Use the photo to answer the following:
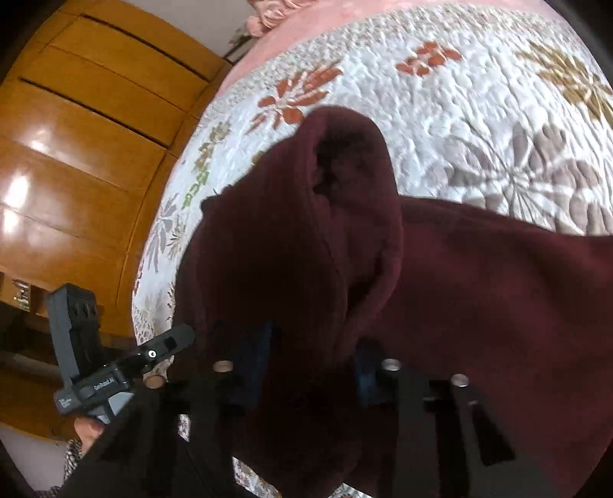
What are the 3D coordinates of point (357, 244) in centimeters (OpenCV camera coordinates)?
(2.5, -0.8, 11.6)

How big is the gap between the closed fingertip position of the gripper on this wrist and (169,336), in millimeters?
111

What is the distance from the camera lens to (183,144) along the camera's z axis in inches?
56.16

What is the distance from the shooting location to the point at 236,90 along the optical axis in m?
0.447

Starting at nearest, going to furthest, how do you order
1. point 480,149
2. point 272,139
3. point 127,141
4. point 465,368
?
point 465,368
point 480,149
point 272,139
point 127,141

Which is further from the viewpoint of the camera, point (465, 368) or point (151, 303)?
point (151, 303)

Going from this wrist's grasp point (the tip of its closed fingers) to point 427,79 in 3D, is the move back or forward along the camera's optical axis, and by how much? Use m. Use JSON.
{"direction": "forward", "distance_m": 0.022}

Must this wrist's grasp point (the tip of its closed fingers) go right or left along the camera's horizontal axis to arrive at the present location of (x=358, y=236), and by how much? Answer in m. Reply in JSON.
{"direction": "right", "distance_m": 0.025}

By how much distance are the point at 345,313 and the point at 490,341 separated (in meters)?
0.079

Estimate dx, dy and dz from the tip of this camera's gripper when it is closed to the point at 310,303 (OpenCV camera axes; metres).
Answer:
(0.001, -0.016, -0.017)

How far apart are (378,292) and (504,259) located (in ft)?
0.243

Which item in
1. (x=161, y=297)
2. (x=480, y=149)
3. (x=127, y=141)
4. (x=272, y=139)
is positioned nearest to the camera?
(x=480, y=149)

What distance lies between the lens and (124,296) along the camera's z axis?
4.198 feet

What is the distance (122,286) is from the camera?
4.115 ft

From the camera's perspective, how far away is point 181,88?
51.29 inches

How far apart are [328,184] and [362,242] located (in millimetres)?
35

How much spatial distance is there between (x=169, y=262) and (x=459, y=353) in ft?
1.359

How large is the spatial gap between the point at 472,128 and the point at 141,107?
1.923m

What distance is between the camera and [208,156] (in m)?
0.387

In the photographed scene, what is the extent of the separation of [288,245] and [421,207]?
8.2 cm

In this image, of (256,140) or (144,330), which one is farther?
(144,330)

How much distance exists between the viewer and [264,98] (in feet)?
1.068

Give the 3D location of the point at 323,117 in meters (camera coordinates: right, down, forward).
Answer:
(0.009, -0.080, 0.112)

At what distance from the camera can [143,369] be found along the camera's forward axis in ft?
0.412

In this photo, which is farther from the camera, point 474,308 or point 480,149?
point 480,149

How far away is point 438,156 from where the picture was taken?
13.6 centimetres

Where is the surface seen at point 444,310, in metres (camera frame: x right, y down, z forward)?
(0.071, 0.025, 0.105)
